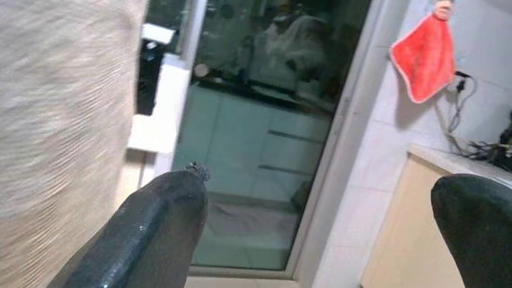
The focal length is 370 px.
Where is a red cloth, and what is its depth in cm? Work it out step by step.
Position in the image: (422, 56)
Edge pixels: (409, 34), (447, 83)
Span in pixels = √((447 − 409)² + (83 − 34)²) = 62 px
Real span ≈ 20.1 cm
Distance from the camera = focal length × real span ÷ span in pixels = 370 × 20.1 ÷ 62 = 120.0 cm
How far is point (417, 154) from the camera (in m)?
1.259
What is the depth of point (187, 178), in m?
0.090
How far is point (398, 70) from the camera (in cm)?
115.7
